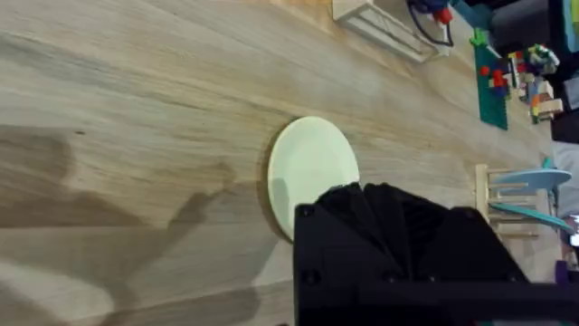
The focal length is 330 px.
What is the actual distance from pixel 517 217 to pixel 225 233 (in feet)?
1.721

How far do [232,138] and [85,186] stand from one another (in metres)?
0.098

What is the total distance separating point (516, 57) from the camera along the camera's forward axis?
0.636 meters

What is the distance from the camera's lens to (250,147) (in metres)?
0.249

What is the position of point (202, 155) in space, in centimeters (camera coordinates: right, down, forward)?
(-5.7, -0.7, 22.1)

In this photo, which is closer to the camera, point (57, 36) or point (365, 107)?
point (57, 36)

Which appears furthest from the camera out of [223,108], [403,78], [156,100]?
[403,78]

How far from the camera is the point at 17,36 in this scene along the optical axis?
161 millimetres

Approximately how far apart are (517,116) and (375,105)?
620 mm

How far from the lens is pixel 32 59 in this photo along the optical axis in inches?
6.45

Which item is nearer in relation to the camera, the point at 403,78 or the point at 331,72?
the point at 331,72

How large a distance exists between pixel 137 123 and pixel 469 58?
61.5 cm

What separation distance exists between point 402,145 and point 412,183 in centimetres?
5.1

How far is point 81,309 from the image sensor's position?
166 mm

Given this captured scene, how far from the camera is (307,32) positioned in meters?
0.306

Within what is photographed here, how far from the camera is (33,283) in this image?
15.4cm

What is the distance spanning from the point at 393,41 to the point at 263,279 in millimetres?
316

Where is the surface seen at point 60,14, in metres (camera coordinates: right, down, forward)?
(-0.120, -0.080, 0.174)

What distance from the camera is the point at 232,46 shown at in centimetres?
24.8

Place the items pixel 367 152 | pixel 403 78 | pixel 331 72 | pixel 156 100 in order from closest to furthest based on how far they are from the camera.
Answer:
pixel 156 100 → pixel 331 72 → pixel 367 152 → pixel 403 78

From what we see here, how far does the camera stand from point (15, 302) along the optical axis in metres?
0.149

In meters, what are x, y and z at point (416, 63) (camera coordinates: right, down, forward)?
(0.179, -0.141, 0.454)

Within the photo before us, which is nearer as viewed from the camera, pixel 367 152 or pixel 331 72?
pixel 331 72
